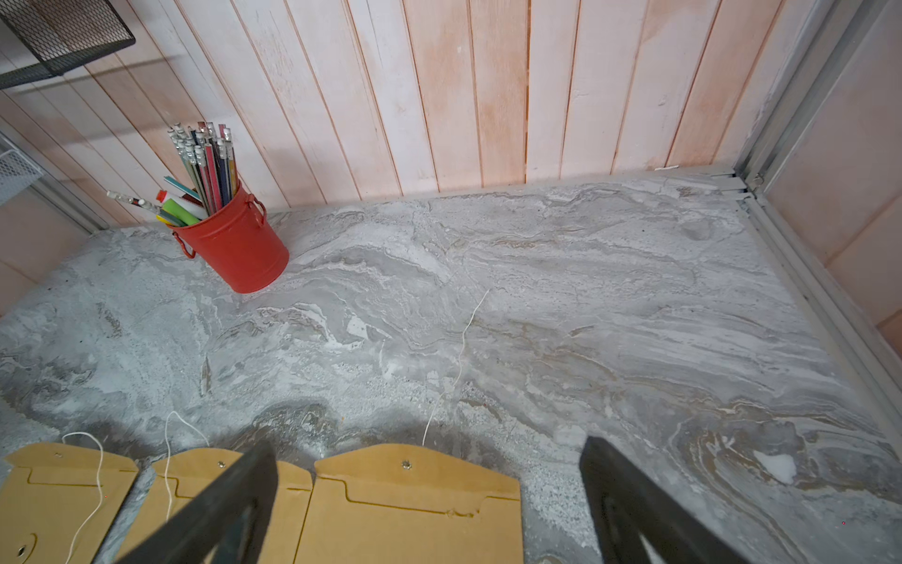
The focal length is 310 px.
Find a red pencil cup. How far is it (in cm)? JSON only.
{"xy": [236, 241], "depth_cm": 39.4}
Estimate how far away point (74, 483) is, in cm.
32.3
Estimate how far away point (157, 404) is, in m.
0.368
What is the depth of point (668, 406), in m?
0.253
